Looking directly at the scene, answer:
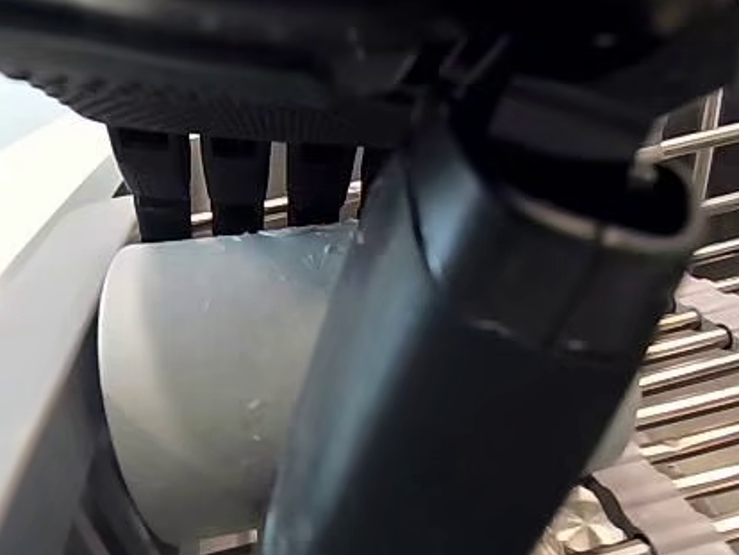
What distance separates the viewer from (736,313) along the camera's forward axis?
190 mm

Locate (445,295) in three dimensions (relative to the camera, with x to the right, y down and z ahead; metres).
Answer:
(0.006, 0.002, 0.047)

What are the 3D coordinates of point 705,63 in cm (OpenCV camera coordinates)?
(3.1, -2.0, 5.5)

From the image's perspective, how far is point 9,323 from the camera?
10.1 cm

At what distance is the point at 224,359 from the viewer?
0.303 feet

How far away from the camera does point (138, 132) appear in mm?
93

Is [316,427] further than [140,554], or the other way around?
[140,554]

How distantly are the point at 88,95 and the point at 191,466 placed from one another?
62mm

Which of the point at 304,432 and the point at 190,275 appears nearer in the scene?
the point at 304,432

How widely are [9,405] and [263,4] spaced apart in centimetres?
7.4

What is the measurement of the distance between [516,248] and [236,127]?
0.043 metres

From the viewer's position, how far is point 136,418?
9.1cm

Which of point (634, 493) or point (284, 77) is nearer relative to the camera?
point (284, 77)

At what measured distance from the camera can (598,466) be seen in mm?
111

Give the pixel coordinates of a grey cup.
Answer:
(202, 391)

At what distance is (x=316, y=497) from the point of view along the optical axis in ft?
0.193

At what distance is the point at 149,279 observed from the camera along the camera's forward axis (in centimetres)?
10.0
